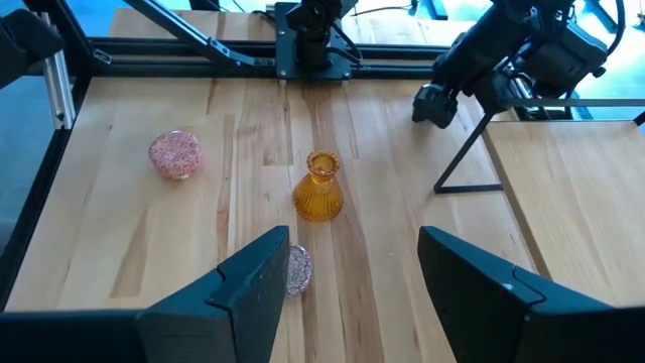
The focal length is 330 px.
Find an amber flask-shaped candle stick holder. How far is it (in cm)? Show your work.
Position in the image: (316, 193)
Edge pixels: (296, 186), (339, 186)
Size in the image = 339 − 296 = 43 px
Physical size ≈ 5.7 cm
Depth = focal length × physical size / size in the image = 330 × 5.7 / 43 = 43.7 cm
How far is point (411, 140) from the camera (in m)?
0.525
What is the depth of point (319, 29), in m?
0.484
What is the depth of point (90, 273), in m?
0.371
